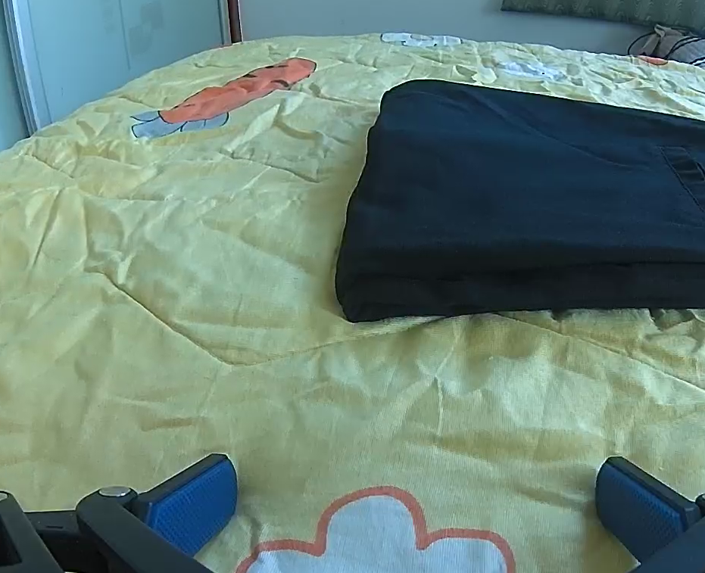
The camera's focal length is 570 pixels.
From this vantage point, how far off is the spot at (63, 361)?
a) 19 cm b) 29 cm
=> a) 19 cm
Compare the depth of the spot at (357, 555) and the spot at (88, 119). Which is farther?
a) the spot at (88, 119) b) the spot at (357, 555)
=> a) the spot at (88, 119)
the spot at (541, 175) further from lens than the spot at (403, 291)
a) No b) Yes
=> b) Yes
Depth to the spot at (201, 365), please.
a) 19 cm b) 9 cm c) 13 cm d) 6 cm
=> a) 19 cm
From where this photo was taken, how far away is the spot at (116, 6)?
a) 19 cm b) 33 cm c) 99 cm d) 57 cm
=> c) 99 cm
